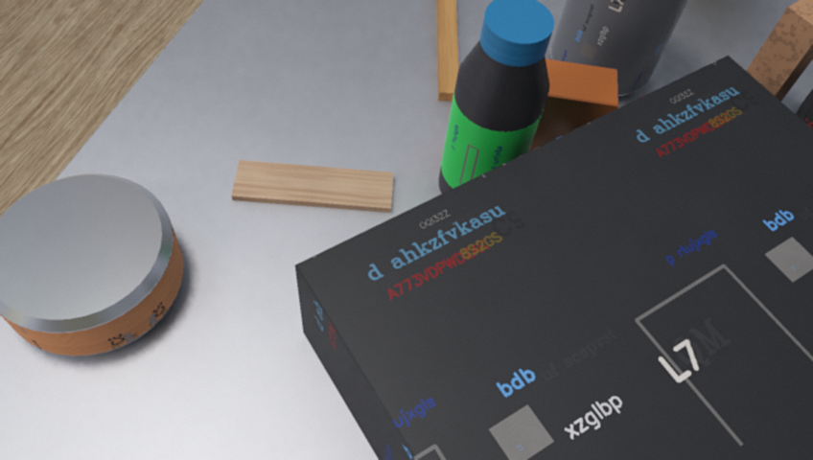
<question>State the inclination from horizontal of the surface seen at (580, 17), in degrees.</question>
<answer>90 deg</answer>
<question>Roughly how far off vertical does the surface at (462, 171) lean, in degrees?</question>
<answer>0 deg</answer>
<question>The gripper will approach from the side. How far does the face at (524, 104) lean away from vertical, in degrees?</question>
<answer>20 deg</answer>
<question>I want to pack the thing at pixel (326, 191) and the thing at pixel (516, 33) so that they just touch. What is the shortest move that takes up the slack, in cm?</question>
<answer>2.6 cm</answer>
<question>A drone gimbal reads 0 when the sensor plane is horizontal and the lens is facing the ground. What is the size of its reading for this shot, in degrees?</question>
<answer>33 deg</answer>
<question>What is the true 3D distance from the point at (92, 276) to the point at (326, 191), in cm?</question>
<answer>12.7 cm</answer>
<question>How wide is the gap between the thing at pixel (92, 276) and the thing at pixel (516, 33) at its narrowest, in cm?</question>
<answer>14.2 cm</answer>
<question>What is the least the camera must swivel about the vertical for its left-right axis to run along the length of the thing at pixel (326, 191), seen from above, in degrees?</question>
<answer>3 deg</answer>
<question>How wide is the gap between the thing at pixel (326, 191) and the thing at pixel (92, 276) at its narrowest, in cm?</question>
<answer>3.6 cm</answer>
